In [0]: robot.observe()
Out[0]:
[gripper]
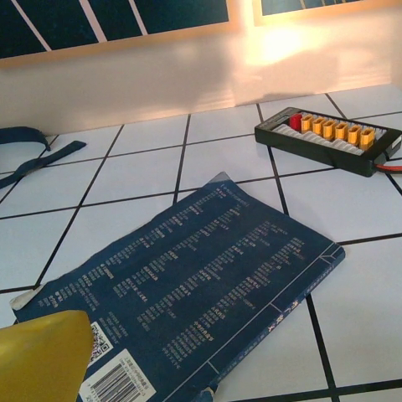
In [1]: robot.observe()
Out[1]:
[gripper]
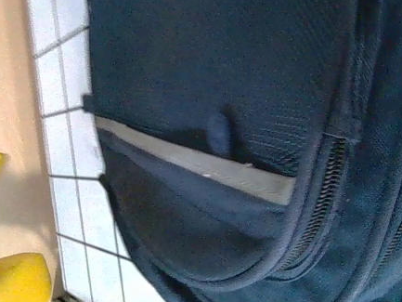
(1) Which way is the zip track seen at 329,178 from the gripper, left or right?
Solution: right
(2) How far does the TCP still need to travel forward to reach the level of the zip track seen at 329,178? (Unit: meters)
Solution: 0.032 m
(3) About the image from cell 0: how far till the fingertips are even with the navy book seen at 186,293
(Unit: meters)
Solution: 0.096 m
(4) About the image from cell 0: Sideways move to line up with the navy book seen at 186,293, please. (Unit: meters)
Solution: 0.040 m to the left
